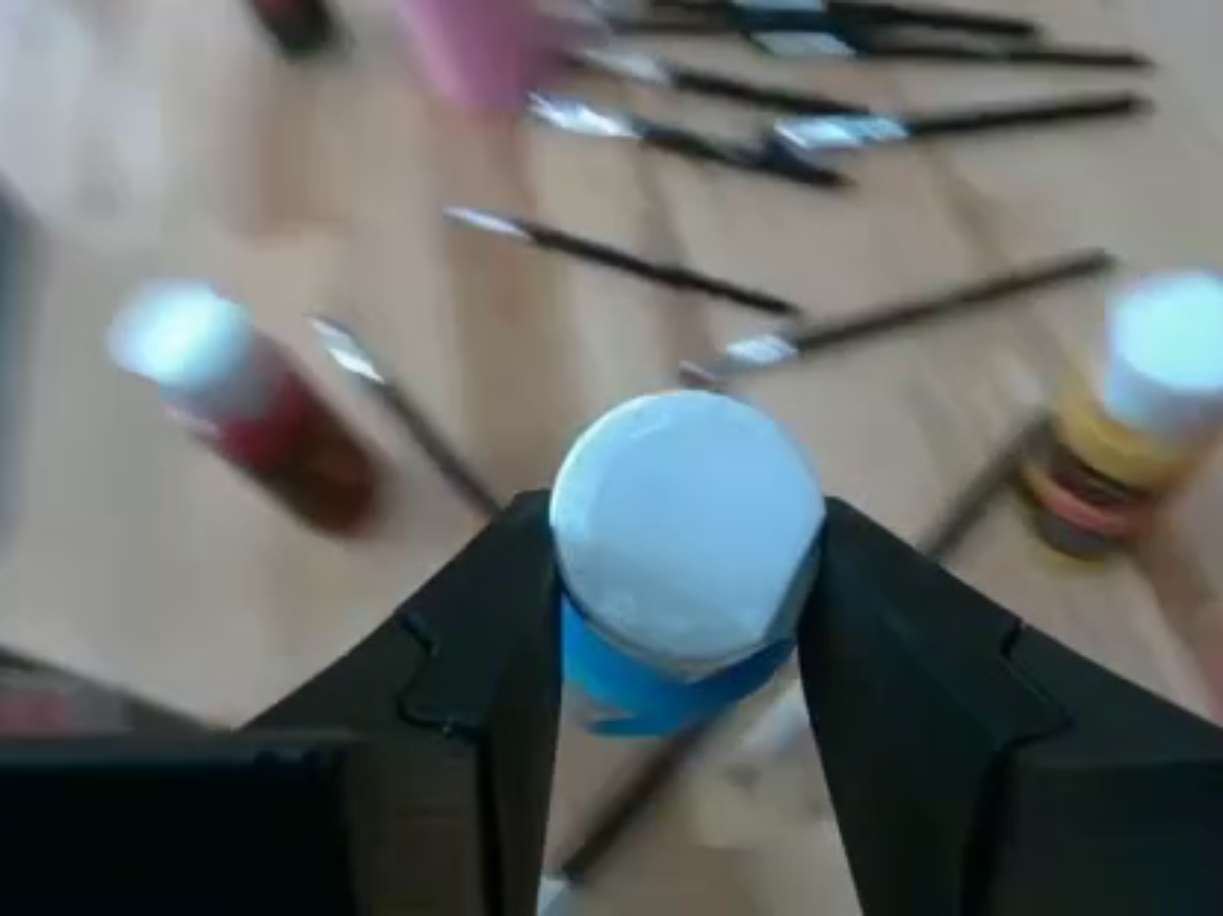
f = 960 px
I'm about to grab the white cap seen at (686, 497). How wide is it? Reply in plain English.

Approximately 0.026 metres.

